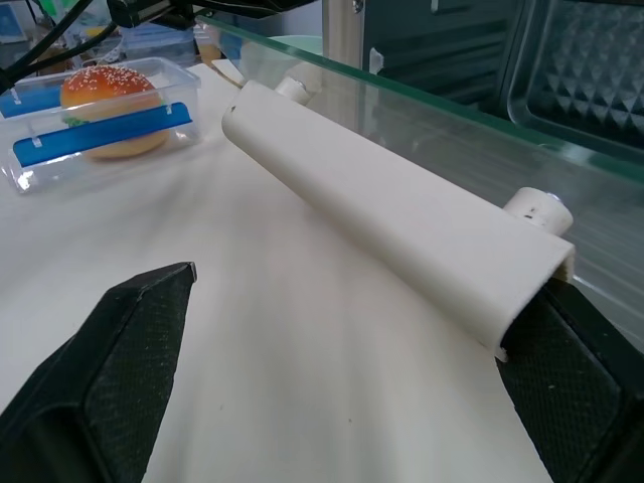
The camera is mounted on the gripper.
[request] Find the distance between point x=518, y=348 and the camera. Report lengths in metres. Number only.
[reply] 0.077
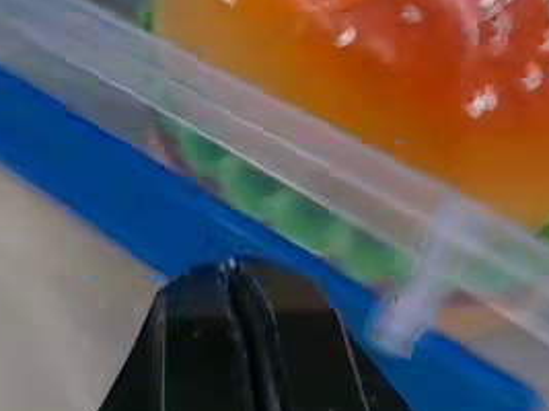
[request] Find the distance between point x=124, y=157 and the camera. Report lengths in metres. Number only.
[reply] 0.128
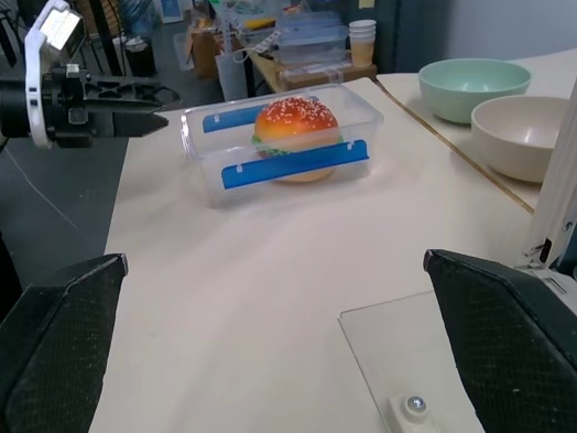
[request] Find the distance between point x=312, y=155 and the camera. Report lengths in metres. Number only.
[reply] 0.425
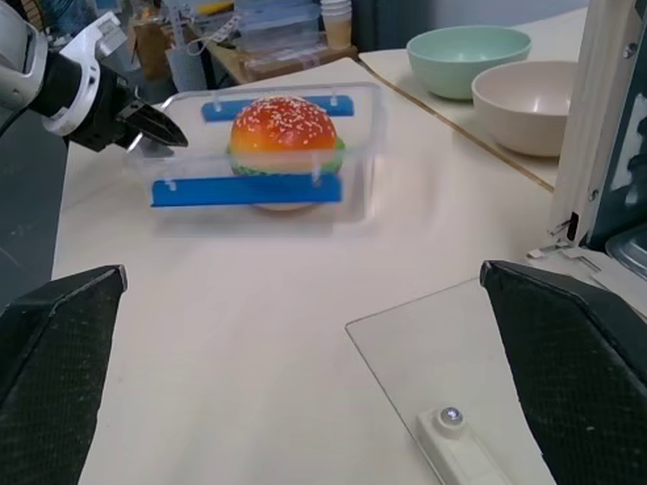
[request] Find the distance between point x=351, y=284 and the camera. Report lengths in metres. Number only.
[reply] 0.347
